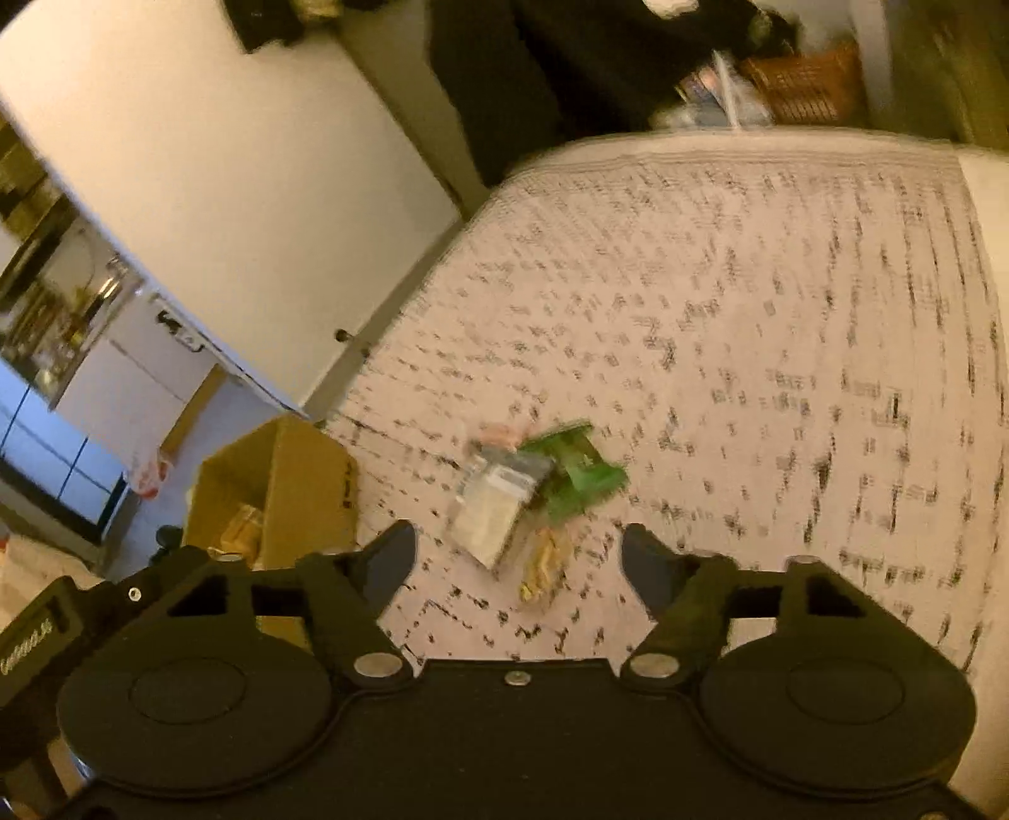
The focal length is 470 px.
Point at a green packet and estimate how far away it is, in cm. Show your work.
Location: (583, 479)
Edge pixels: (546, 432), (589, 505)
Size in pixels = sqrt((589 - 546)^2 + (505 - 432)^2) = 85 px
Actual size: about 5.3 cm
Distance = focal length * actual size / size in pixels = 470 * 5.3 / 85 = 29.3 cm
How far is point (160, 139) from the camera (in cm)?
79.2
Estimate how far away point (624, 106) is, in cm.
46.4
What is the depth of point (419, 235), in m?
1.483
